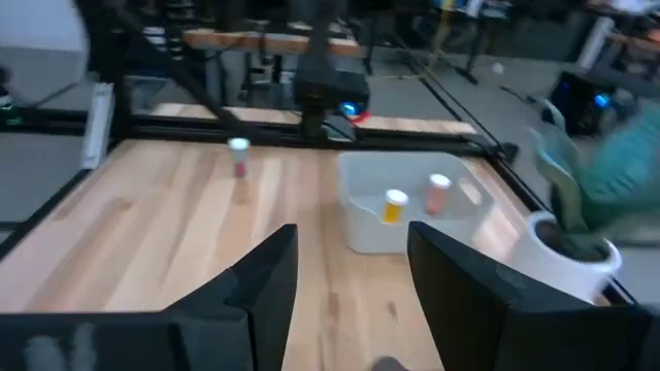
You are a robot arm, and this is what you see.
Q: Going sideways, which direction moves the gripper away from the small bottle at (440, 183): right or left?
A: Left.
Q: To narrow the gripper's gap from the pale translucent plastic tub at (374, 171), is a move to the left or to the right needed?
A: Right.
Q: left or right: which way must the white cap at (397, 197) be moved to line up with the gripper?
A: Left.
